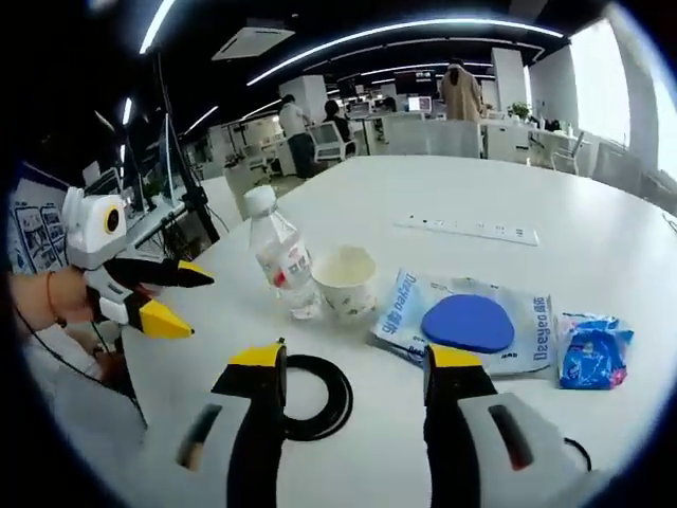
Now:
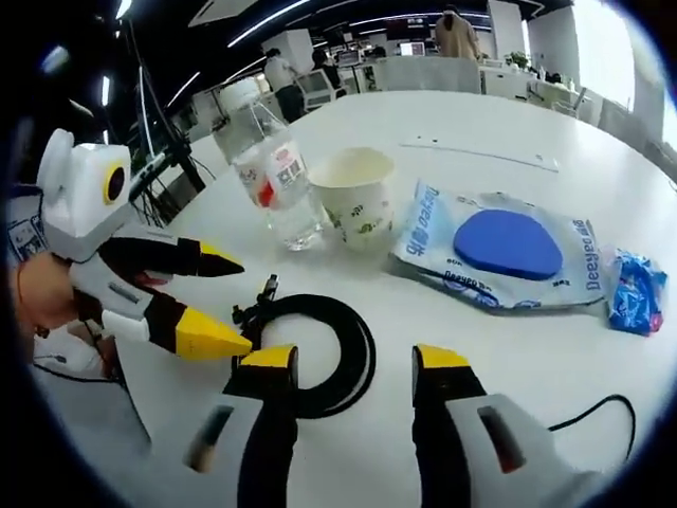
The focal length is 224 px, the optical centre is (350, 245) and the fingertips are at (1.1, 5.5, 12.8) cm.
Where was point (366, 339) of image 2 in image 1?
[347, 390]
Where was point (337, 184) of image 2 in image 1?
[333, 284]
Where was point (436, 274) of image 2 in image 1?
[402, 348]
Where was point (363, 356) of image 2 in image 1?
[343, 401]
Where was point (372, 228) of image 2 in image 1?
[358, 312]
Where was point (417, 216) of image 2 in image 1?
[393, 302]
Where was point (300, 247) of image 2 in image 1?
[303, 316]
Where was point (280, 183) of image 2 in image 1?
[290, 273]
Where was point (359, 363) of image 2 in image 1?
[340, 406]
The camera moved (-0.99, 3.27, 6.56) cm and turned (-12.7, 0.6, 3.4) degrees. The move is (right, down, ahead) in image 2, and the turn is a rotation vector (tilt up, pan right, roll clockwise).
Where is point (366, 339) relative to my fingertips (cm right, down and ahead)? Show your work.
Match in image 1: (347, 390)
Lens distortion: large, but it mostly cancels out here
Corrected for the turn = (347, 390) rotated by (12.7, -0.6, -3.4) degrees = (351, 328)
Disparity in x = 351 - 366 = -15 px
Pixels from centre = 351 - 350 = 1 px
Depth = (focal length · move right - pixels from centre · move ahead) / disparity = (224 · (-0.99) - 1 · 6.56) / (-15) = (-221.76 - 6.56) / (-15) = -228.32 / (-15) = 15.2 cm
Right of the camera ≈ 1.2 cm
Down from the camera ≈ 6.8 cm
Offset = (right, down, depth) - fingertips = (1.2, 6.8, 15.2) - (1.1, 5.5, 12.8) = (0.1, 1.3, 2.4) cm
Is that point where the fingertips would close? no
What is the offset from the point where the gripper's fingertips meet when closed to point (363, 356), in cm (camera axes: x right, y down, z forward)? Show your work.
Match in image 1: (343, 401)
Lens distortion: too large to triangulate
Depth ≈ 13.9 cm
Right of the camera ≈ 0.9 cm
Down from the camera ≈ 7.5 cm
Offset = (right, down, depth) - fingertips = (0.9, 7.5, 13.9) - (1.1, 5.5, 12.8) = (-0.2, 2.0, 1.1) cm
Is that point where the fingertips would close? no
